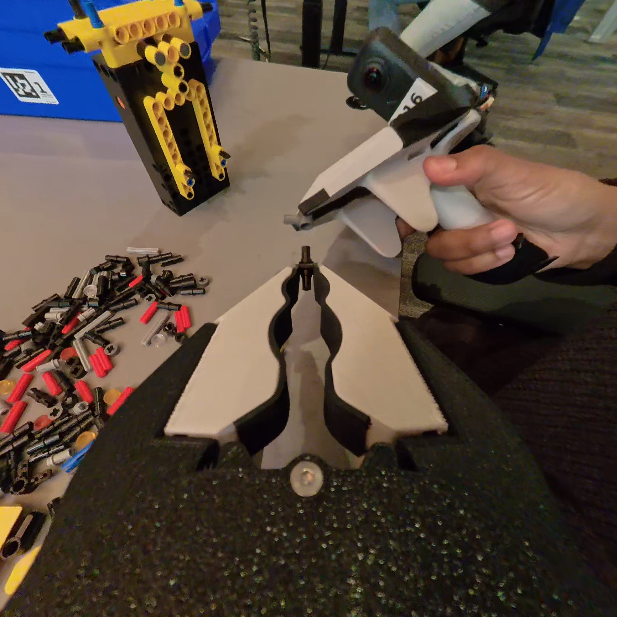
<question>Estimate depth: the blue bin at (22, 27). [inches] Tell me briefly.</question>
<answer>Approximately 9.0 inches.</answer>
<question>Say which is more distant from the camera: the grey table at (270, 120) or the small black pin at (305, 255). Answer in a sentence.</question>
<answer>It would be the grey table.</answer>
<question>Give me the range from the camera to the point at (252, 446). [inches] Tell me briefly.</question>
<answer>About 2.8 inches from the camera.</answer>
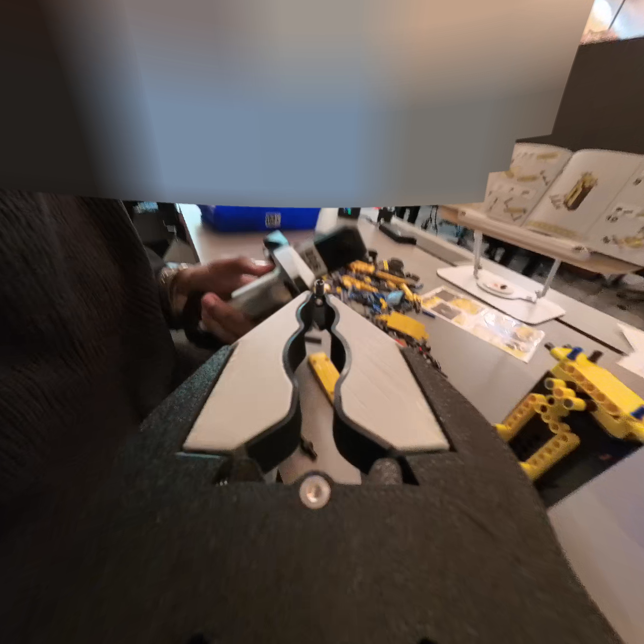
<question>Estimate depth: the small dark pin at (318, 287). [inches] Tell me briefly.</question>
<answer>Approximately 5.7 inches.</answer>
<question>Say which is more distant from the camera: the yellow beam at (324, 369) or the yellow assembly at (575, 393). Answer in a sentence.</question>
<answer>It would be the yellow beam.</answer>
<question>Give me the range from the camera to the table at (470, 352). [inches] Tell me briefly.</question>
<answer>About 15.3 inches from the camera.</answer>
